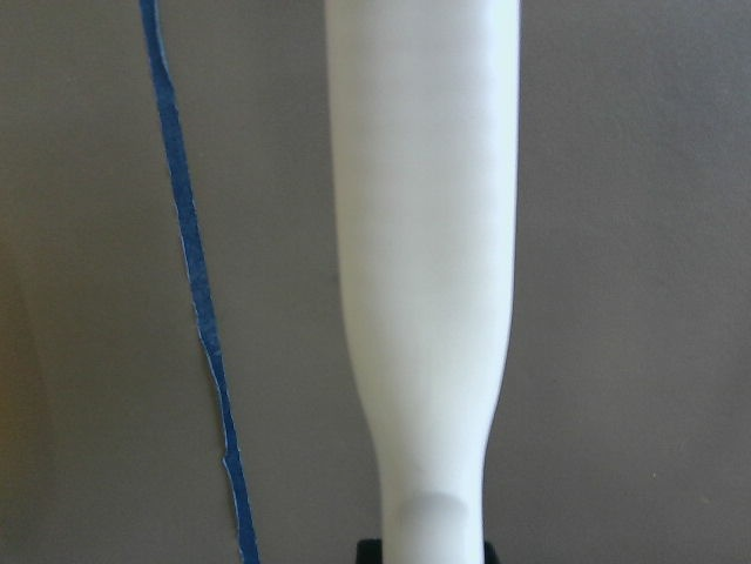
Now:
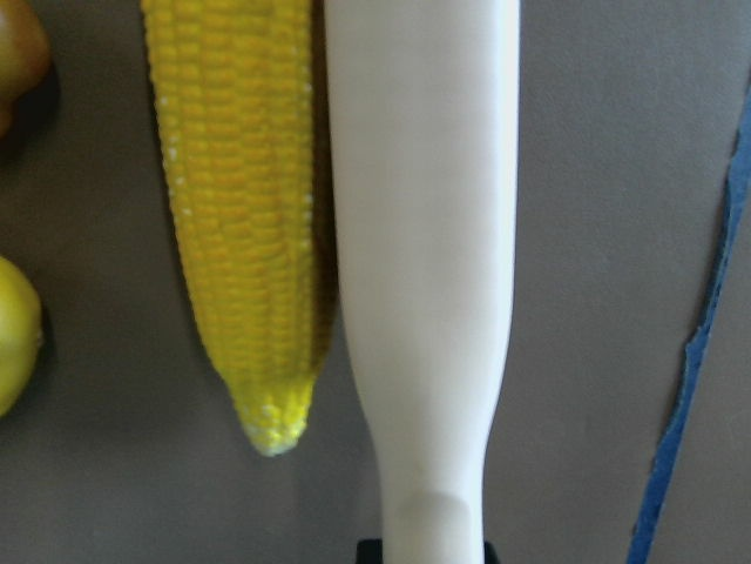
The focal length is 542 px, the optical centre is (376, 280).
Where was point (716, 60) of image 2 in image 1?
[158, 263]
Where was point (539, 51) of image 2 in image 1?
[48, 281]
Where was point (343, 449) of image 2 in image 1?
[24, 545]
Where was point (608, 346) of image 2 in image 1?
[167, 463]
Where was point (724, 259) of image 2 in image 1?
[225, 392]
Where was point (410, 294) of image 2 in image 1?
moved
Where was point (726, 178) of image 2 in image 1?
[200, 336]
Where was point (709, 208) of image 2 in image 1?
[197, 358]
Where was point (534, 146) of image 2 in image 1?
[66, 337]
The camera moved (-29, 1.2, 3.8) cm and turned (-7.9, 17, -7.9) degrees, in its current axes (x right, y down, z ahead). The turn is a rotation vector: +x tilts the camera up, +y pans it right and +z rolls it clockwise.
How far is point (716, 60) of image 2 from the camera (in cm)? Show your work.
In image 1: (158, 263)
Lens distortion: small
Corrected for the turn = (158, 263) rotated by (7.9, -17, 7.9) degrees = (-57, 127)
Disparity in x = -57 − 716 = -773 px
Pixels from centre = -57 − 376 = -433 px
Depth = (focal length × move right − pixels from centre × move ahead) / disparity = (542 × (-29) − (-433) × 3.8) / (-773) = (-15718 − (-1645.4)) / (-773) = -14072.6 / (-773) = 18.2 cm
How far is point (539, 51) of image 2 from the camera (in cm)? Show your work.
In image 1: (48, 281)
Lens distortion: small
Corrected for the turn = (48, 281) rotated by (7.9, -17, 7.9) degrees = (-229, 122)
Disparity in x = -229 − 539 = -768 px
Pixels from centre = -229 − 376 = -605 px
Depth = (focal length × move right − pixels from centre × move ahead) / disparity = (542 × (-29) − (-605) × 3.8) / (-768) = (-15718 − (-2299)) / (-768) = -13419 / (-768) = 17.5 cm
